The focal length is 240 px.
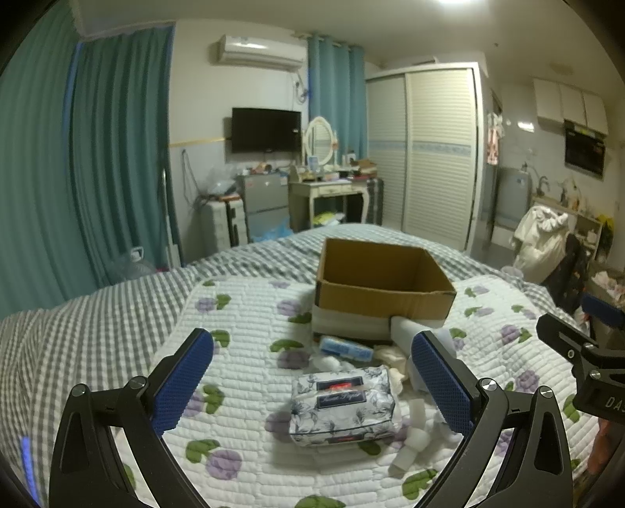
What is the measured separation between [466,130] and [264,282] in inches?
92.08

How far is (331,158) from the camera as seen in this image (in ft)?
8.279

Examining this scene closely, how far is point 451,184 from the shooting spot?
2047 mm

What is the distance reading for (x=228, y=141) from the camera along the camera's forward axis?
1.906 metres

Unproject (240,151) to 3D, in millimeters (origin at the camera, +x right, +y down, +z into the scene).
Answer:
(-637, -917, 1955)

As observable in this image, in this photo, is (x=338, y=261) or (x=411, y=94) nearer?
(x=338, y=261)

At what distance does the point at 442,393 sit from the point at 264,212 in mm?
1947

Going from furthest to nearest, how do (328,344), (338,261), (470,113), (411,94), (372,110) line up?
(372,110)
(411,94)
(470,113)
(338,261)
(328,344)

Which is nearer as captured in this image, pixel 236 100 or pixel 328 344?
pixel 328 344

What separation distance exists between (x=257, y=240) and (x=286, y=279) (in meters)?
1.310

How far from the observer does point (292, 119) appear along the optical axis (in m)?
2.133

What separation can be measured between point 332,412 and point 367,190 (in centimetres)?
249.9

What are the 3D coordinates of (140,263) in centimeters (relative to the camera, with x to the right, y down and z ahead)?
(-112.9, 5.0, 130.7)

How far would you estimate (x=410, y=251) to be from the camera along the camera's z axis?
47.8 cm

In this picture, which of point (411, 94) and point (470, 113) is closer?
point (470, 113)

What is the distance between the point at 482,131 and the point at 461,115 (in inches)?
10.09

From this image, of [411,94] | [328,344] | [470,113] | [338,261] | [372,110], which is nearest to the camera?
[328,344]

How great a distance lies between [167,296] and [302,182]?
1.925m

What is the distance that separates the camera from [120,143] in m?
1.357

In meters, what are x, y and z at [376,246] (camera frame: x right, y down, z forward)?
(0.130, -0.016, 0.481)

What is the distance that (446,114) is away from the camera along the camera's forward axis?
183.2 centimetres

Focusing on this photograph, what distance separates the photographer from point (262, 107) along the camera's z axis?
6.486 feet

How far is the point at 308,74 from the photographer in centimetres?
212.4
